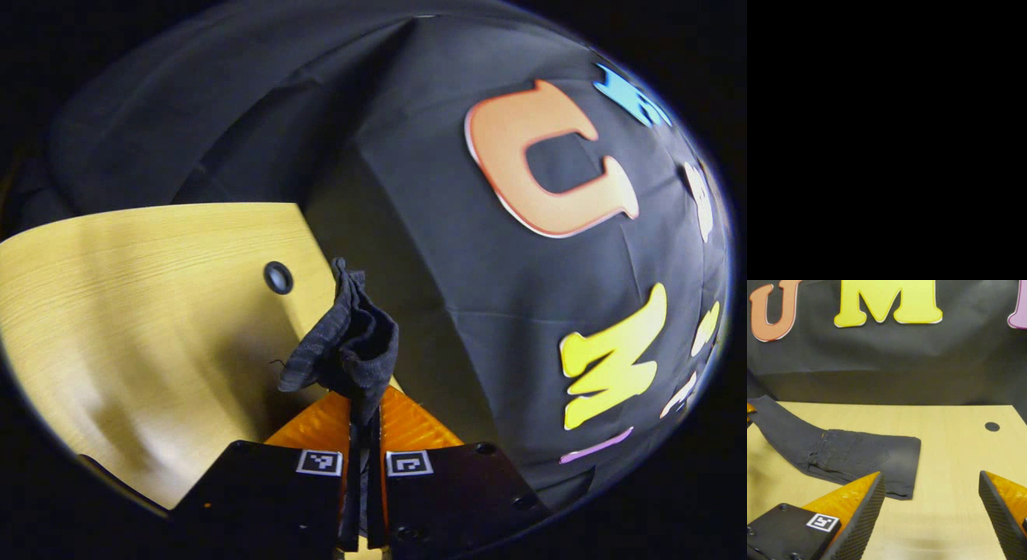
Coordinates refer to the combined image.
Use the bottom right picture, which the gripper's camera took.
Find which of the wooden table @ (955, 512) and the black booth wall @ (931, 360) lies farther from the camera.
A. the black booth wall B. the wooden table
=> A.
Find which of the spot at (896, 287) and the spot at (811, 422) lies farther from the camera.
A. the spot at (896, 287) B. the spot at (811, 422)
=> B.
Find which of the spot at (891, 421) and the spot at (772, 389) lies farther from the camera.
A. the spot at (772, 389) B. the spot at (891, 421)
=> A.
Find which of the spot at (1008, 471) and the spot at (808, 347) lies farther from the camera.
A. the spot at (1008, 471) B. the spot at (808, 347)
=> B.
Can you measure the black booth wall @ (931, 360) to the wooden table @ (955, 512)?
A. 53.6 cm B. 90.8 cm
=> A.
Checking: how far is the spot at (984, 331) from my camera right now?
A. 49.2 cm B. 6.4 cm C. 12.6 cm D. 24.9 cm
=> A.
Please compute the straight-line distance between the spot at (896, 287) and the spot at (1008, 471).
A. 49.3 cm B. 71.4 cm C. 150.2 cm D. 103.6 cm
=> B.
